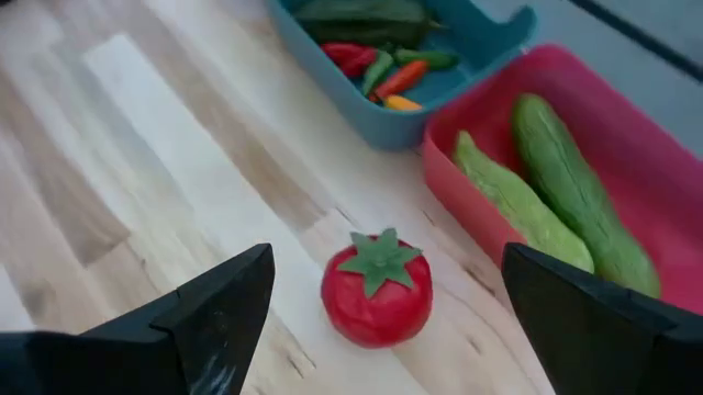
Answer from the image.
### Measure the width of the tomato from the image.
Side to side, the width of the tomato is about 6.3 cm.

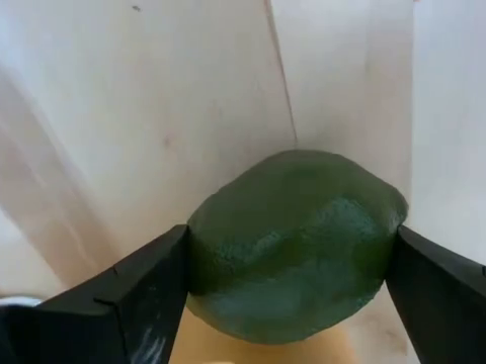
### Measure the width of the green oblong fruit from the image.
Side to side, the width of the green oblong fruit is about 6.2 cm.

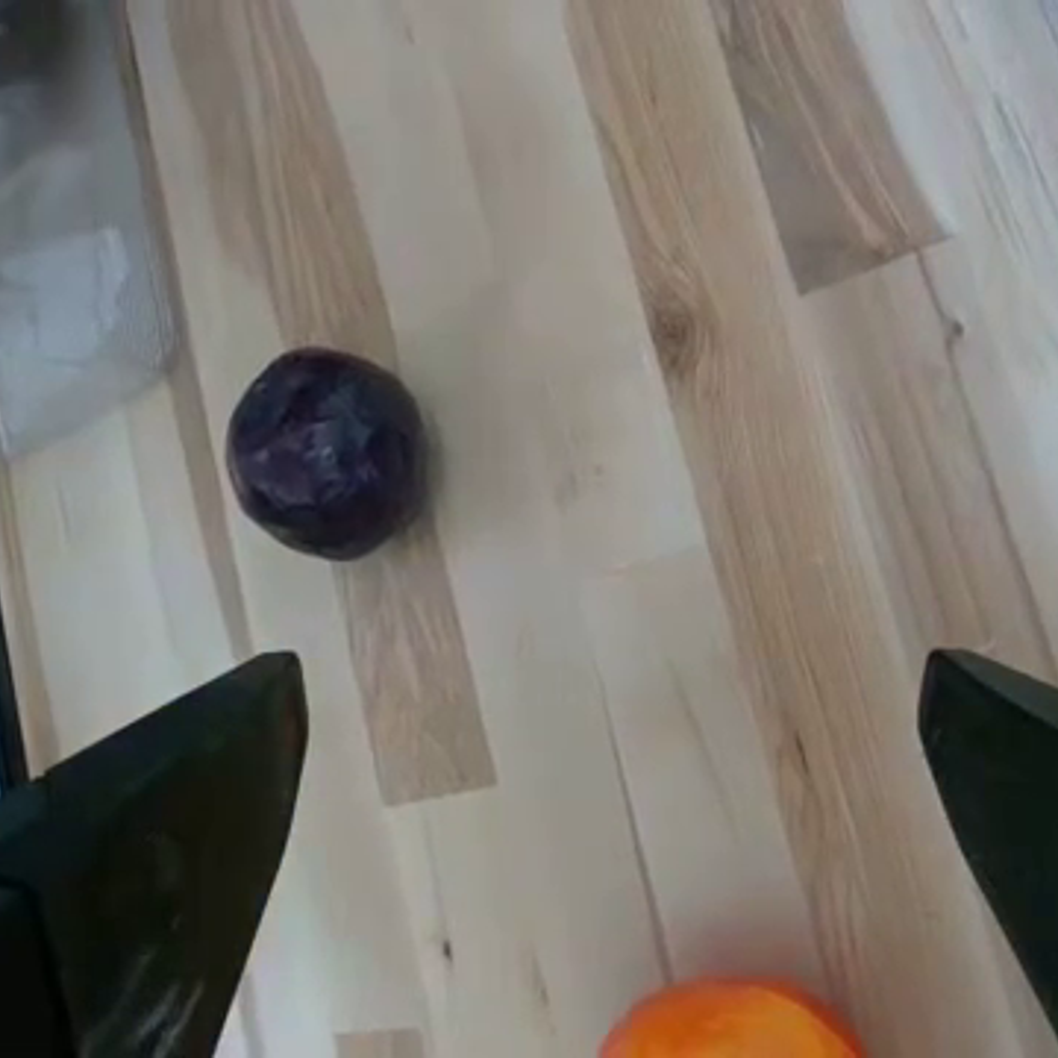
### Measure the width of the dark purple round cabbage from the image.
Side to side, the width of the dark purple round cabbage is about 5.9 cm.

